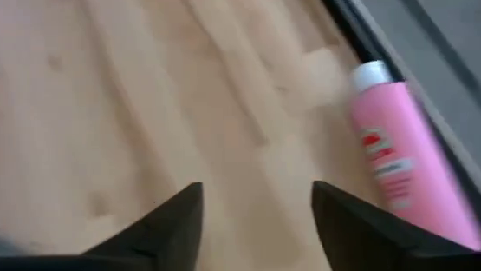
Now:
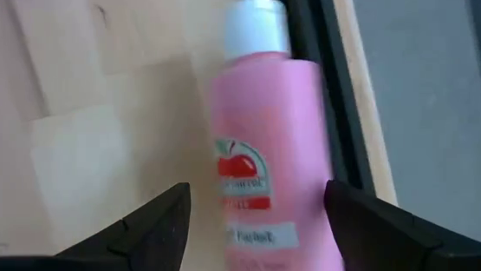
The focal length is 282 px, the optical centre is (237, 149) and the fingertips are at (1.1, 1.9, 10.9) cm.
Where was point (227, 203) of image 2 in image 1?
[369, 159]
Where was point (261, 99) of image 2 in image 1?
[384, 102]
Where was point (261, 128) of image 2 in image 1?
[387, 115]
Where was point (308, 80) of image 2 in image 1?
[404, 89]
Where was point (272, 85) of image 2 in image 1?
[388, 95]
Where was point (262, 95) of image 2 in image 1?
[384, 100]
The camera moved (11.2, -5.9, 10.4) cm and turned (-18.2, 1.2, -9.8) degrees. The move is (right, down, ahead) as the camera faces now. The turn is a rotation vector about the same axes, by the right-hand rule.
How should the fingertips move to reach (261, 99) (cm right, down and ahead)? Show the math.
Match in image 1: (384, 102)
Lens distortion: small
Corrected for the turn = (384, 102) rotated by (18.2, -1.2, 9.8) degrees = (405, 32)
Shift in x = 405 − 261 = 144 px
Pixels from centre = 405 − 237 = 168 px
Depth = (focal length × move right − pixels from centre × move ahead) / shift = (282 × 11.2 − 168 × 10.4) / 144 = (3158.4 − 1747.2) / 144 = 1411.2 / 144 = 9.8 cm
Right of the camera = (x − centre x) × depth / focal length = (261 − 237) × 9.8 / 282 = 0.8 cm
Down from the camera = (y − centre y) × depth / focal length = (99 − 149) × 9.8 / 282 = -1.7 cm
Offset = (right, down, depth) − fingertips = (0.8, -1.7, 9.8) − (1.1, 1.9, 10.9) = (-0.3, -3.6, -1.1) cm
Between the fingers? no
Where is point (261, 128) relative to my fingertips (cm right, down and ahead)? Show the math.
Match in image 1: (387, 115)
Lens distortion: small
Corrected for the turn = (387, 115) rotated by (18.2, -1.2, 9.8) degrees = (403, 47)
Shift in x = 403 − 261 = 142 px
Pixels from centre = 403 − 237 = 166 px
Depth = (focal length × move right − pixels from centre × move ahead) / shift = (282 × 11.2 − 166 × 10.4) / 142 = (3158.4 − 1726.4) / 142 = 1432 / 142 = 10.1 cm
Right of the camera = (x − centre x) × depth / focal length = (261 − 237) × 10.1 / 282 = 0.9 cm
Down from the camera = (y − centre y) × depth / focal length = (128 − 149) × 10.1 / 282 = -0.8 cm
Offset = (right, down, depth) − fingertips = (0.9, -0.8, 10.1) − (1.1, 1.9, 10.9) = (-0.2, -2.7, -0.8) cm
Between the fingers? no
